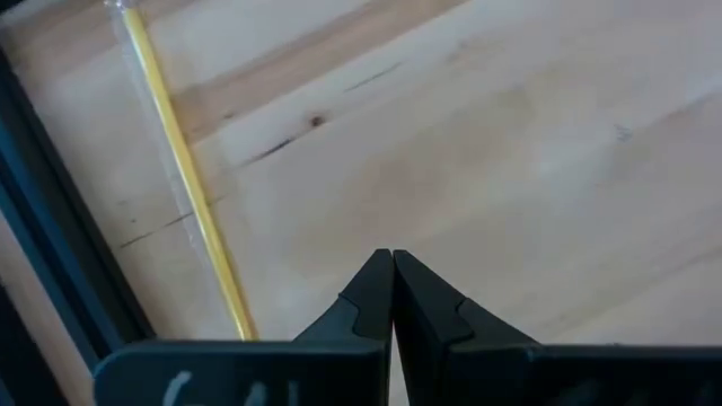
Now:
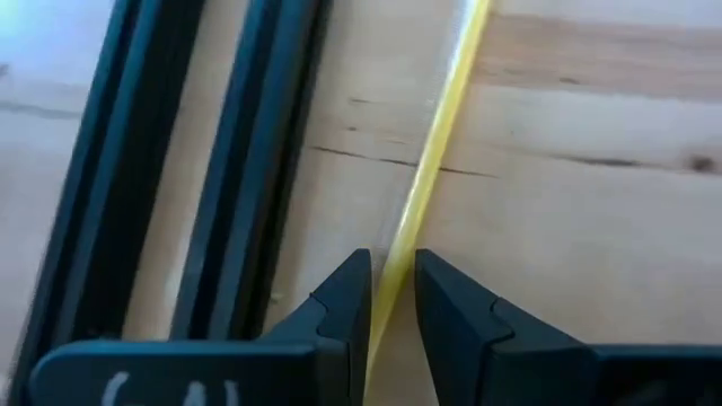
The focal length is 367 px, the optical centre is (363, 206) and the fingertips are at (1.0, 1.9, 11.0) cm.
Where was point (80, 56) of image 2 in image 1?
out of view
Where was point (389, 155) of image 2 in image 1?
[168, 220]
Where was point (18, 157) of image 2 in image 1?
out of view
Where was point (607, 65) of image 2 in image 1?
[239, 97]
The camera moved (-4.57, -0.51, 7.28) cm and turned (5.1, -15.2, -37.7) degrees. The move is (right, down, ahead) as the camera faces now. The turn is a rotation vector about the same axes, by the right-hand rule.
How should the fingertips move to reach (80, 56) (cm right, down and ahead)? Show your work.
Same point in image 1: out of view, so can't triangulate
Depth ≈ 13.6 cm
Right of the camera ≈ -10.7 cm
Down from the camera ≈ -5.6 cm
Offset = (right, down, depth) - fingertips = (-10.7, -5.6, 13.6) - (1.0, 1.9, 11.0) = (-11.7, -7.5, 2.6) cm
Would closing now pinch that exact spot? no
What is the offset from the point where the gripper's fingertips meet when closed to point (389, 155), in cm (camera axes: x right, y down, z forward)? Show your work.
Same point in image 1: (168, 220)
Lens distortion: small
Without the rotation = (168, 220) rotated by (-5.1, 15.2, 37.7) degrees = (293, 166)
Parallax in x = 293 - 389 = -96 px
Pixels from centre = 293 - 363 = -70 px
Depth = (focal length × move right - pixels from centre × move ahead) / parallax = (367 × (-4.57) - (-70) × 7.28) / (-96) = (-1677.19 - (-509.6)) / (-96) = -1167.59 / (-96) = 12.2 cm
Right of the camera = (x - centre x) × depth / focal length = (389 - 363) × 12.2 / 367 = 0.9 cm
Down from the camera = (y - centre y) × depth / focal length = (155 - 206) × 12.2 / 367 = -1.7 cm
Offset = (right, down, depth) - fingertips = (0.9, -1.7, 12.2) - (1.0, 1.9, 11.0) = (-0.1, -3.6, 1.2) cm
Would closing now pinch that exact spot? no
